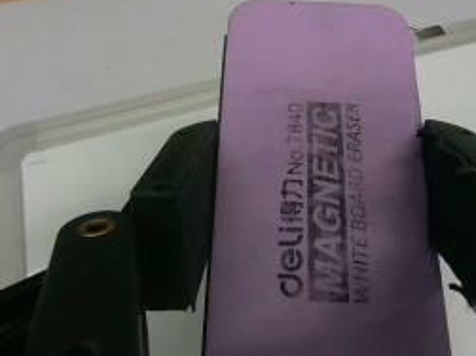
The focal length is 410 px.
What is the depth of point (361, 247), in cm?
7.9
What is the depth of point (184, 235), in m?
0.07
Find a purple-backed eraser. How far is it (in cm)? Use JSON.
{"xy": [327, 294], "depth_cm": 7.6}
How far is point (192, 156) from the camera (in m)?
0.08
